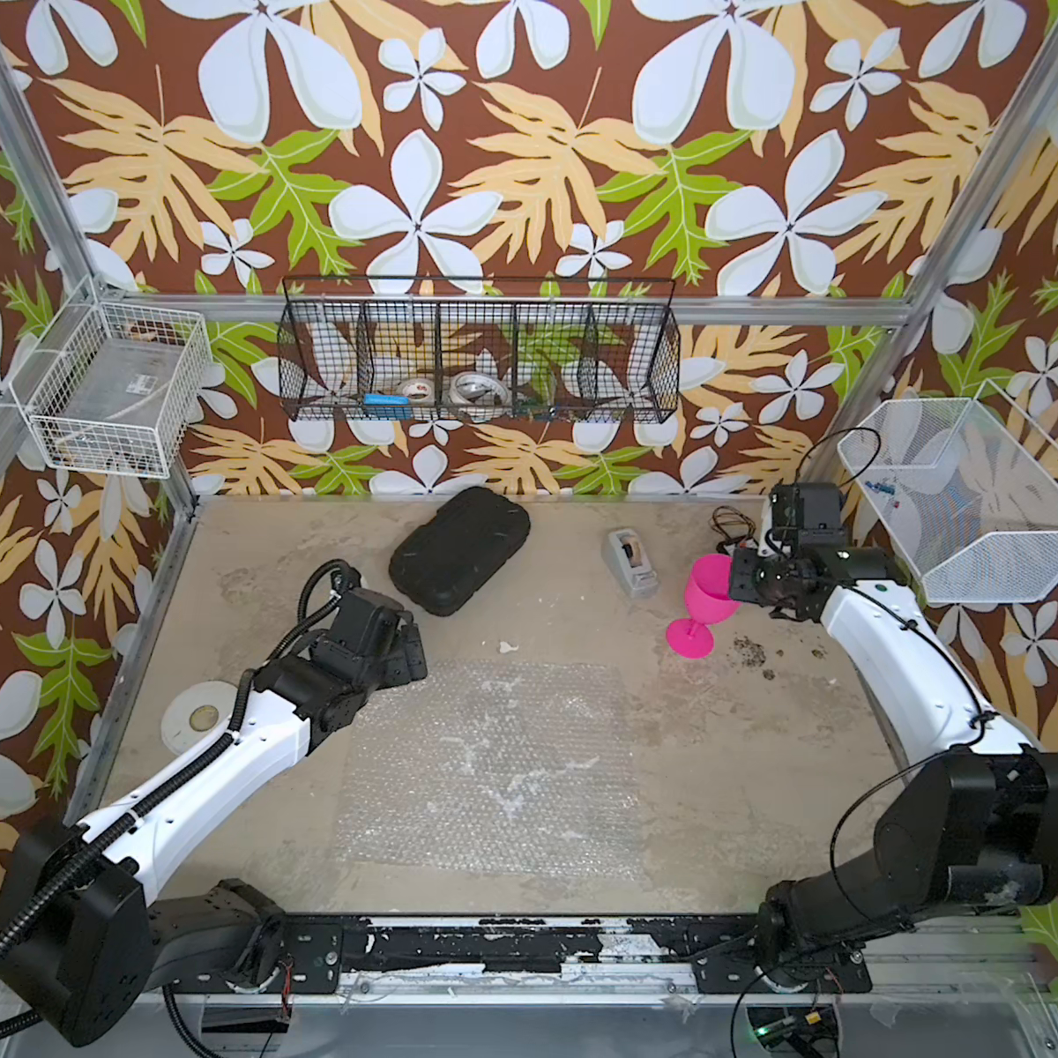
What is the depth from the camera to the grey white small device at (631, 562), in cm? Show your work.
Edges: (613, 529), (649, 595)
Actual size ≈ 12.8 cm
Apparent size = √((649 − 613)² + (595 − 529)²) = 75 px
Focal length ≈ 650 px
Distance from the camera = focal length × actual size / apparent size = 650 × 12.8 / 75 = 110.9 cm
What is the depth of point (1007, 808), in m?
0.477
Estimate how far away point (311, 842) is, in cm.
84.1
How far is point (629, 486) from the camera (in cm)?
126.2
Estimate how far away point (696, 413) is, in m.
1.131
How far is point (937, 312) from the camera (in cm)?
93.4
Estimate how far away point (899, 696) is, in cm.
50.7
